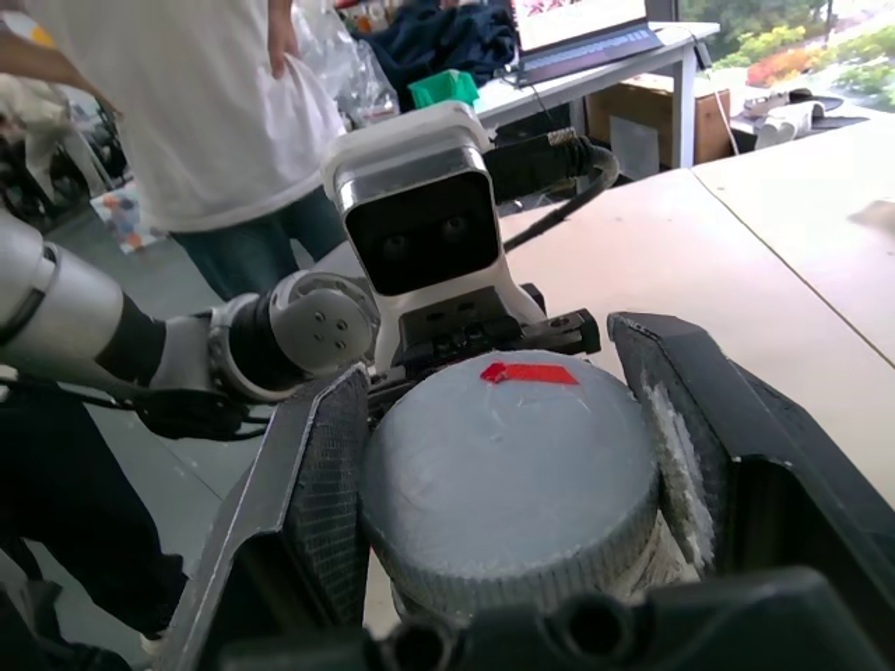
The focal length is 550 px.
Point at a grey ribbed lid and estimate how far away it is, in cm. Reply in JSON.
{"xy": [508, 492], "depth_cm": 7.9}
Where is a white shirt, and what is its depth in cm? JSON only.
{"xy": [225, 140], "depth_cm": 92.8}
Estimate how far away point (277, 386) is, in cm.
31.8
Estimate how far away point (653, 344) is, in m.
0.080
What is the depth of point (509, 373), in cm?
9.9
